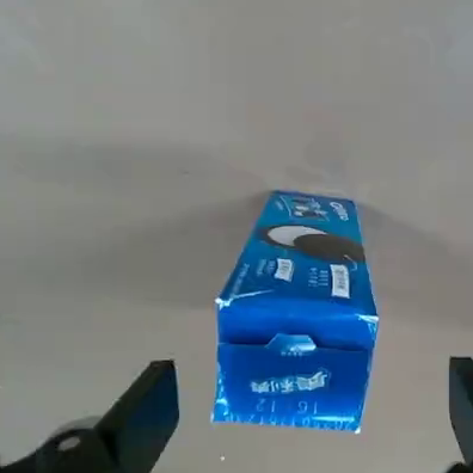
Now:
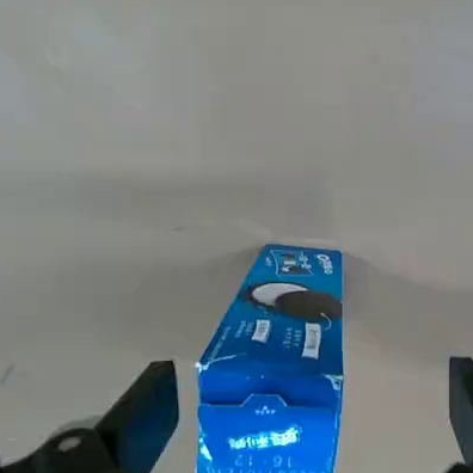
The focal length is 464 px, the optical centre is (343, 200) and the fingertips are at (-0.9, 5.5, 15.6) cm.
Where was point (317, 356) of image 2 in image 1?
[348, 295]
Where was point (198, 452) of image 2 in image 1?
[216, 397]
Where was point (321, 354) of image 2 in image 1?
[352, 293]
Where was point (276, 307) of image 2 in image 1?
[296, 248]
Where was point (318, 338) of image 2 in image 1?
[346, 279]
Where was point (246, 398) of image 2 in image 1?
[271, 338]
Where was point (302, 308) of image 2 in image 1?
[324, 250]
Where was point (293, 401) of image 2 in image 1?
[323, 343]
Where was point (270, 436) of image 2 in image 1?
[296, 380]
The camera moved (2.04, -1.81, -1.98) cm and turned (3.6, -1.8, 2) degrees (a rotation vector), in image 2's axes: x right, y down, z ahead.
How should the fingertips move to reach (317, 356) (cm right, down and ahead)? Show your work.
Same point in image 1: (348, 295)
Lens distortion: small
With the camera's turn undone = (348, 295) rotated by (-3.6, 1.8, -2) degrees = (367, 325)
Disparity in x = 367 - 317 = 50 px
Pixels from centre = 367 - 343 = 24 px
Depth = (focal length * move right - pixels from centre * move ahead) / disparity = (464 * 2.04 - 24 * (-1.98)) / 50 = (946.56 - (-47.52)) / 50 = 994.08 / 50 = 19.9 cm
Right of the camera = (x - centre x) * depth / focal length = (317 - 343) * 19.9 / 464 = -1.1 cm
Down from the camera = (y - centre y) * depth / focal length = (356 - 200) * 19.9 / 464 = 6.7 cm
Offset = (right, down, depth) - fingertips = (-1.1, 6.7, 19.9) - (-0.9, 5.5, 15.6) = (-0.2, 1.2, 4.3) cm
Between the fingers? no
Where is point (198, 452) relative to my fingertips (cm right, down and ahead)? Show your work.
Same point in image 1: (216, 397)
Lens distortion: small
With the camera's turn undone = (216, 397) rotated by (-3.6, 1.8, -2) degrees = (236, 435)
Disparity in x = 236 - 198 = 38 px
Pixels from centre = 236 - 343 = -107 px
Depth = (focal length * move right - pixels from centre * move ahead) / disparity = (464 * 2.04 - (-107) * (-1.98)) / 38 = (946.56 - 211.86) / 38 = 734.7 / 38 = 19.3 cm
Right of the camera = (x - centre x) * depth / focal length = (198 - 343) * 19.3 / 464 = -6.0 cm
Down from the camera = (y - centre y) * depth / focal length = (452 - 200) * 19.3 / 464 = 10.5 cm
Offset = (right, down, depth) - fingertips = (-6.0, 10.5, 19.3) - (-0.9, 5.5, 15.6) = (-5.1, 5.0, 3.7) cm
Between the fingers? no
